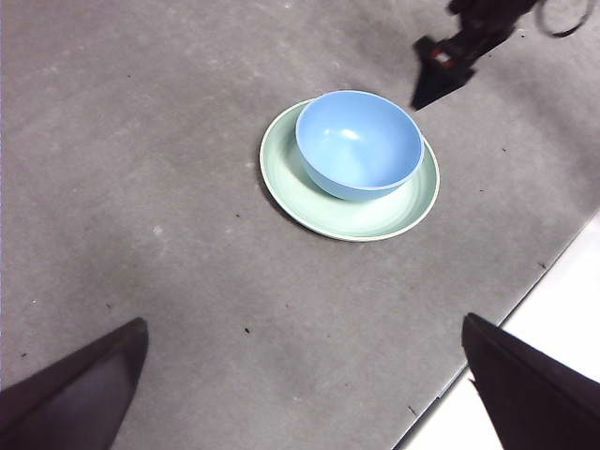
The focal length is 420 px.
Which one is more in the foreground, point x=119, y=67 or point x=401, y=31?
point x=119, y=67
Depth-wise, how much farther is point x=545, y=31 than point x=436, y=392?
30.9 centimeters
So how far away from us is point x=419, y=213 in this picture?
45.6 centimeters
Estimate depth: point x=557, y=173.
52.8 centimeters
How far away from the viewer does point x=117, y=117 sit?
49.1 centimeters
